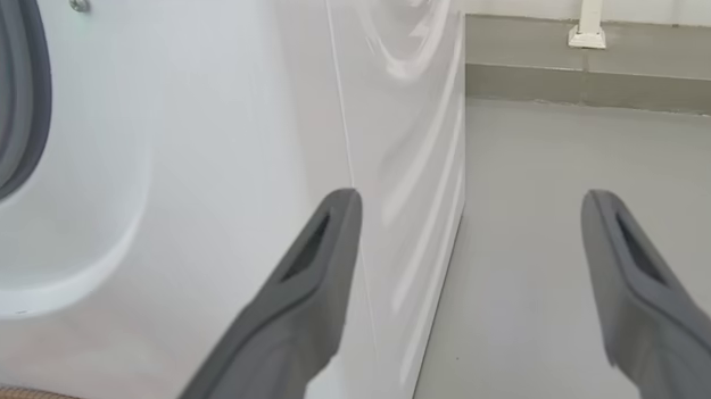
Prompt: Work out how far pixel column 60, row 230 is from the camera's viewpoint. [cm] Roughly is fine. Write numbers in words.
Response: thirty-seven centimetres

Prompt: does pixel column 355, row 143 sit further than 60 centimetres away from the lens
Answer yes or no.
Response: no

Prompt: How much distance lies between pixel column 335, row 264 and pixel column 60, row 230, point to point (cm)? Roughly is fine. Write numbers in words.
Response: thirty-three centimetres

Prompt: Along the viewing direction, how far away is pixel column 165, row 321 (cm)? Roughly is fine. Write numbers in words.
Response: thirty-six centimetres

